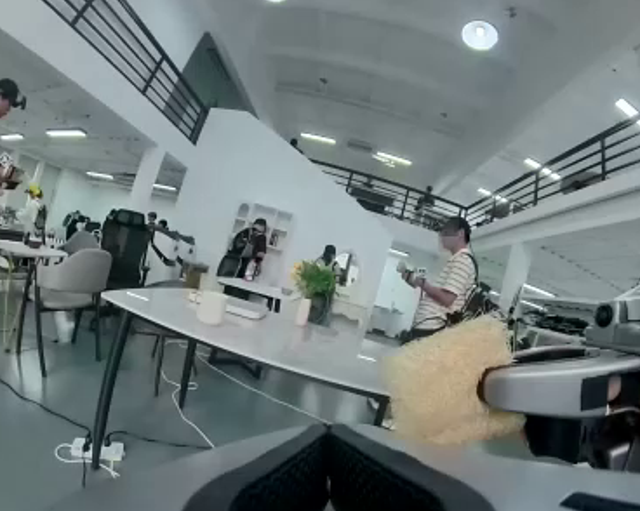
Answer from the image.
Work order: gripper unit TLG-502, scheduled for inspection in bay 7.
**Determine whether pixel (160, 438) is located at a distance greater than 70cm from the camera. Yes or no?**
Yes.

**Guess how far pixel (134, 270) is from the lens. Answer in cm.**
Somewhere near 239cm.

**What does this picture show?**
It shows a robot's view of a bright, open workspace, with a gripper holding a pale yellow, sponge-like block near a white table.

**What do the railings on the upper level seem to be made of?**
Dark-painted metal

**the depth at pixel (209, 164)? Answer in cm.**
431cm from the camera.

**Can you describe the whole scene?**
A large, bright indoor space with white walls and upper-level railings holds a white table with dark legs, with a plant and a few white items on it. A person in a striped top stands beyond the table, and other people are further back. In the foreground, a gripper on the right holds a rough, pale yellow block.

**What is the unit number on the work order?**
TLG-502

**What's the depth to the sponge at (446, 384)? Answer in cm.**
It's 14cm away.

